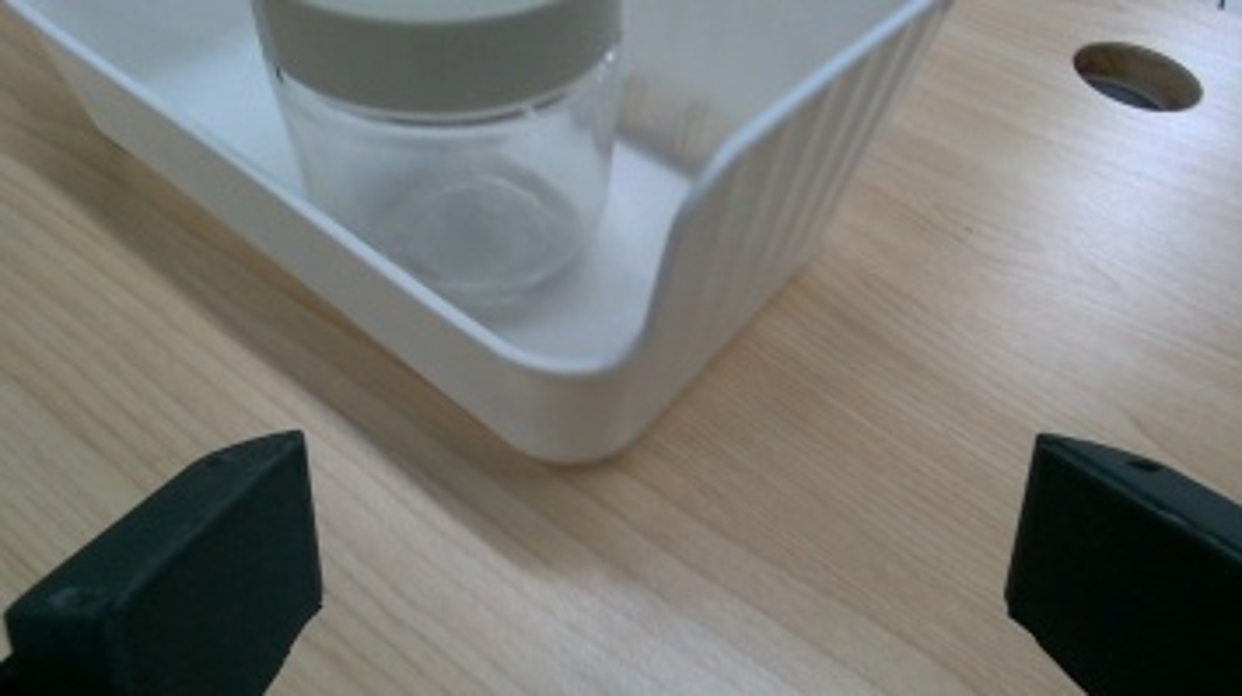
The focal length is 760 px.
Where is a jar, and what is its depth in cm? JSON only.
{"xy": [449, 96], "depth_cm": 14.4}
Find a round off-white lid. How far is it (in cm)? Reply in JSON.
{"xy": [400, 57], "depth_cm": 13.8}
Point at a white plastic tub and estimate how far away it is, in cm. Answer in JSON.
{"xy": [760, 78], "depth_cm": 22.3}
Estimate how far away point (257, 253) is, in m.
0.225
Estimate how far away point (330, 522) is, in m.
0.177
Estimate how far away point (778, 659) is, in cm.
16.4
